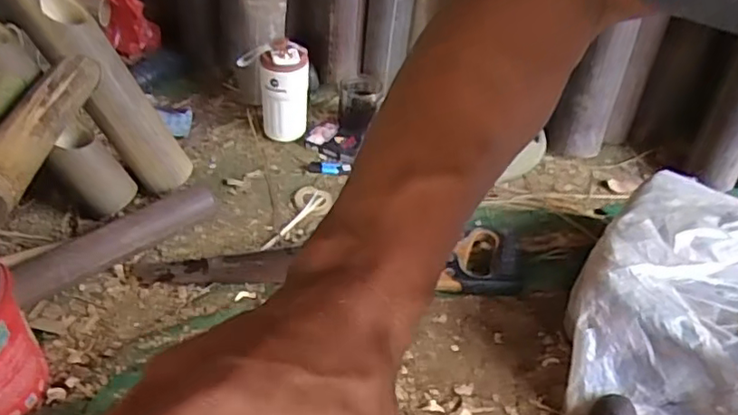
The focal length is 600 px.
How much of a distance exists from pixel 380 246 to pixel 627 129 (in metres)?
1.006

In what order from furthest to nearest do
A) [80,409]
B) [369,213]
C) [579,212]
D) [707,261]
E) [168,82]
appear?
[168,82], [579,212], [707,261], [80,409], [369,213]

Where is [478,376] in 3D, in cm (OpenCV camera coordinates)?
(12.6, 20.0, 71.8)

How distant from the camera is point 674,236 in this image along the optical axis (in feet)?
2.474

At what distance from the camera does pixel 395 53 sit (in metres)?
1.152

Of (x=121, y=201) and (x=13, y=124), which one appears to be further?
(x=121, y=201)

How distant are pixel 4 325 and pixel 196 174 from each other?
1.433 feet

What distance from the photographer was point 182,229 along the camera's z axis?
815 millimetres

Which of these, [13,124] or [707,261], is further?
[707,261]

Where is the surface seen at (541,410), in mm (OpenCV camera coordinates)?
(191, 230, 692)

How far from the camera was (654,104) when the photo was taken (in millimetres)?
1112

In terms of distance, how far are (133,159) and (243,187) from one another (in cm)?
17.1

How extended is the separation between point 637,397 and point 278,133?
25.59 inches

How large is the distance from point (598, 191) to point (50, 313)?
0.831m

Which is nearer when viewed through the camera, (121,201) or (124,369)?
(124,369)

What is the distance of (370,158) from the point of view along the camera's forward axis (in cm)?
26.5

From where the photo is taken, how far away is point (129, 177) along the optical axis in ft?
2.755

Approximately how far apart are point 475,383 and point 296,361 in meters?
0.564

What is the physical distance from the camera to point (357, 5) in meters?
1.120

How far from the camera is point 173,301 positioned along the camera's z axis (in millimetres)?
739

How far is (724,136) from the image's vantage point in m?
0.988

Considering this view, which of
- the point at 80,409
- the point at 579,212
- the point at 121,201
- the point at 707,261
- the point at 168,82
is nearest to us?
the point at 80,409

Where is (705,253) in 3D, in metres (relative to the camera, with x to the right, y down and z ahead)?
(0.380, 0.055, 0.742)
